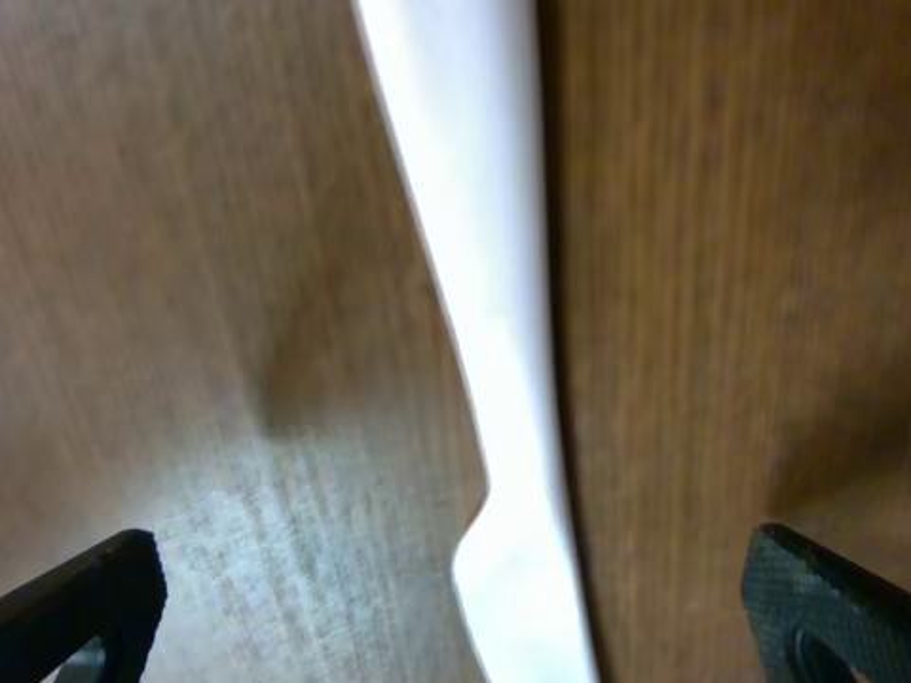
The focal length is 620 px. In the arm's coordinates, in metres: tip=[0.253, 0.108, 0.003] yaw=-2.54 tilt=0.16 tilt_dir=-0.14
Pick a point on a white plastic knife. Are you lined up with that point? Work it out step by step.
White plastic knife: at (452, 59)
Going straight down, the gripper lands at: (463, 499)
Offset right in the picture ≈ -0.002 m
Offset up in the picture ≈ 0.073 m
Picture right, in the arm's axes = (cos(yaw), sin(yaw)) = (cos(-2.54), sin(-2.54)) = (-0.824, -0.566)
Picture up, in the arm's axes = (-sin(yaw), cos(yaw)) = (0.566, -0.824)
Move = offset right × picture right + offset up × picture up = -0.002 × (-0.824, -0.566) + 0.073 × (0.566, -0.824) = (0.043, -0.059) m
New position = tip + move = (0.253, 0.108) + (0.043, -0.059) = (0.296, 0.049) m
Distance to move = √(0.043² + (-0.059)²) = 0.073 m
Lined up (within 0.02 m)? 0.073 ≥ 0.02, so no
